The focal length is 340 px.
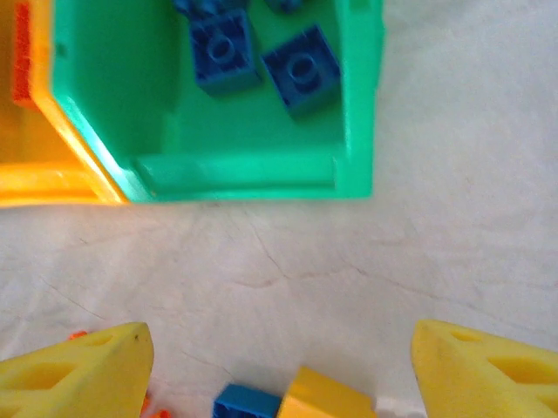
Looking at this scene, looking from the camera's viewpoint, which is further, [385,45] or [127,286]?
[127,286]

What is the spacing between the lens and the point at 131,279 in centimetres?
21.3

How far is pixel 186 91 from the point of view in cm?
20.1

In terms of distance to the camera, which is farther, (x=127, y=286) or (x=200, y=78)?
(x=127, y=286)

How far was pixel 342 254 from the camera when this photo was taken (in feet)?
0.58

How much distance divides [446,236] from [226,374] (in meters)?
0.14

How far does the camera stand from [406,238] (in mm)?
170

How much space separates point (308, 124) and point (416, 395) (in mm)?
147

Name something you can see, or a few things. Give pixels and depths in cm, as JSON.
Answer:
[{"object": "green plastic bin", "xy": [261, 174], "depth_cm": 15.0}]

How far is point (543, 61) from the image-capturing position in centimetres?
15.6

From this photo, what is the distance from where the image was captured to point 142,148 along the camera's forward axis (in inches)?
6.63

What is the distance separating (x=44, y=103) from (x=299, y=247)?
132 millimetres

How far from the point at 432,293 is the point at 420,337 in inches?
3.44

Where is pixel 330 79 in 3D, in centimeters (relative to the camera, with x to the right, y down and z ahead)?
(2.6, -6.3, 16.4)

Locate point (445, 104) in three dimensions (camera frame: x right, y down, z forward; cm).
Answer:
(8.4, -5.2, 16.7)

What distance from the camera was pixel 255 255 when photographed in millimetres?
191

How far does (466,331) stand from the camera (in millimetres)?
81
